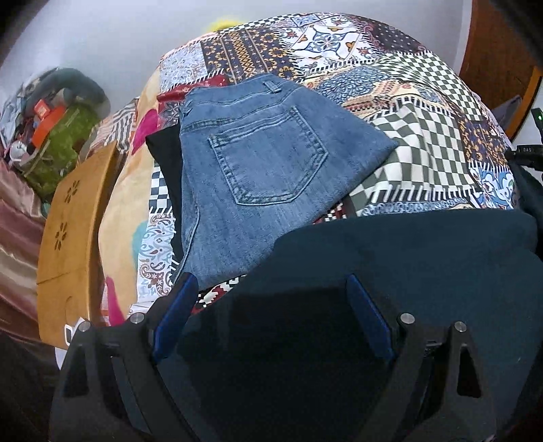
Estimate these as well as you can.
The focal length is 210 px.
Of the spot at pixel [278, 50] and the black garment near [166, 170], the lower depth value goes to the black garment near [166, 170].
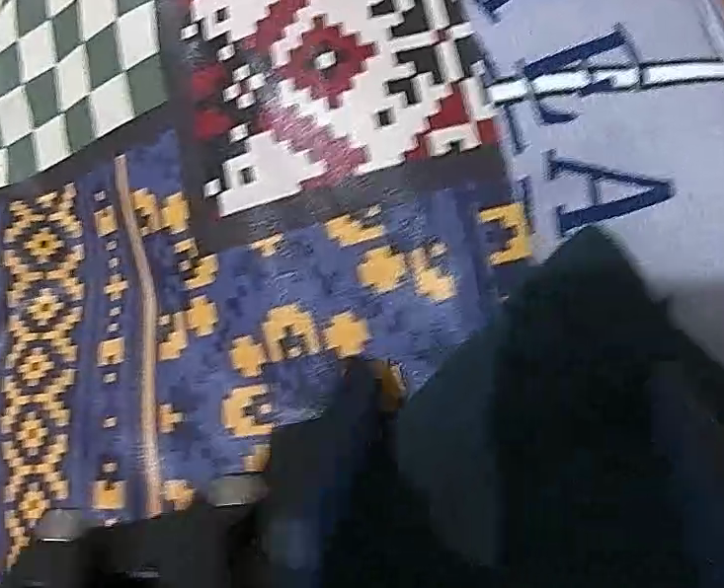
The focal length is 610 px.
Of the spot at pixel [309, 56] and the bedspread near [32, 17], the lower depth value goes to the spot at pixel [309, 56].
